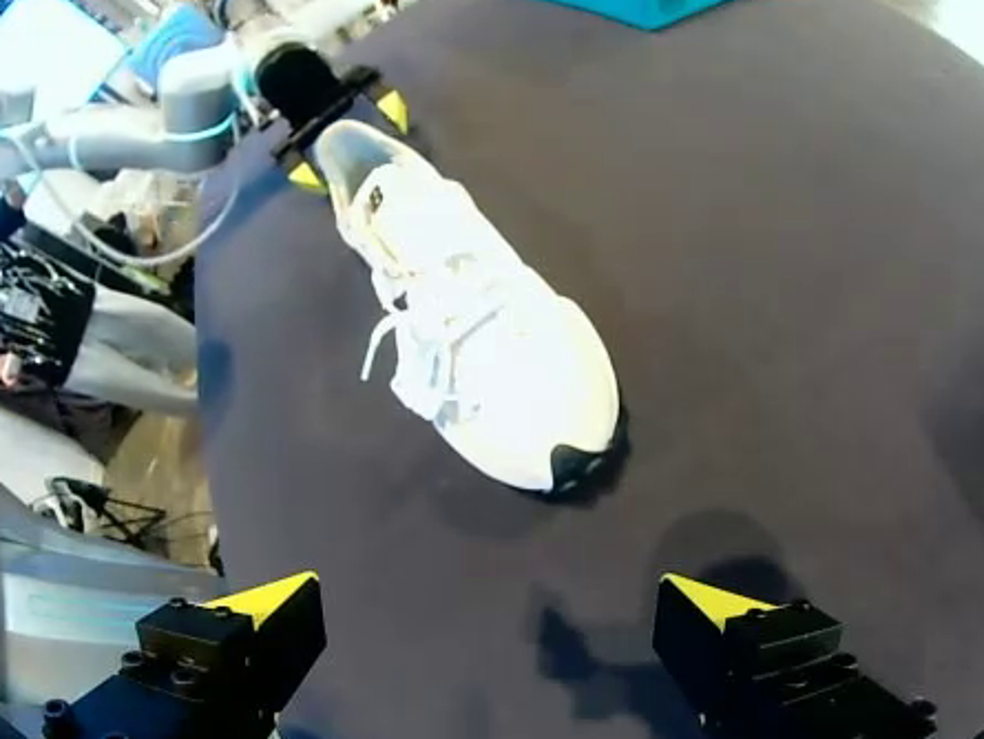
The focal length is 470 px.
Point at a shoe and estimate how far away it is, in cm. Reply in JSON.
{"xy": [500, 361], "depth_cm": 22.0}
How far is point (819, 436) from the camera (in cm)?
20.2
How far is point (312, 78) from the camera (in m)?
0.347
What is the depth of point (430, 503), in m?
0.291
